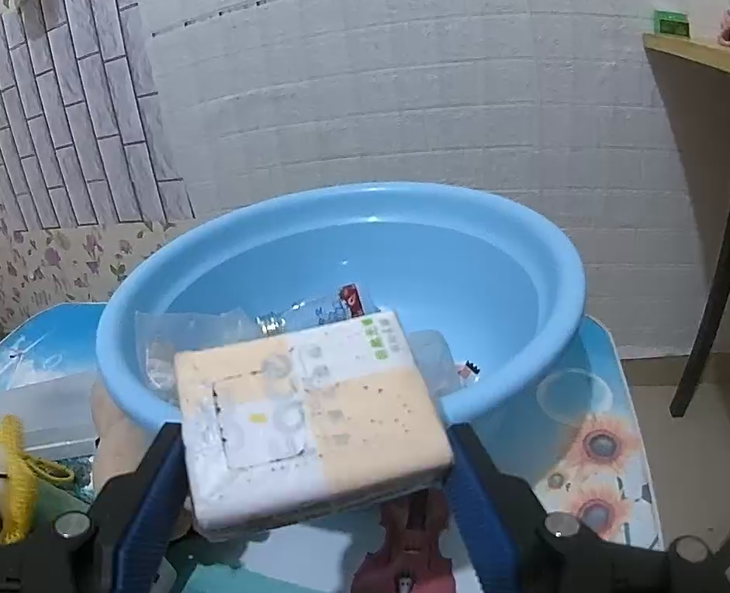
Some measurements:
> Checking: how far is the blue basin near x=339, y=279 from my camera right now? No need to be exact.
roughly 352 millimeters
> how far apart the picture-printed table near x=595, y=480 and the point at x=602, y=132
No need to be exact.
roughly 677 millimeters
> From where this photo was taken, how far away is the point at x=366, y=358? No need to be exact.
roughly 119 millimeters
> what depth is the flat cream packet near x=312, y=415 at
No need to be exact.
roughly 109 millimeters
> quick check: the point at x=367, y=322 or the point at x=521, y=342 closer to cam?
the point at x=367, y=322
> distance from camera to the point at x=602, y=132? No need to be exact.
roughly 703 millimeters
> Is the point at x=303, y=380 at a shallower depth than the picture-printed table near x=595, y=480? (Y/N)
Y
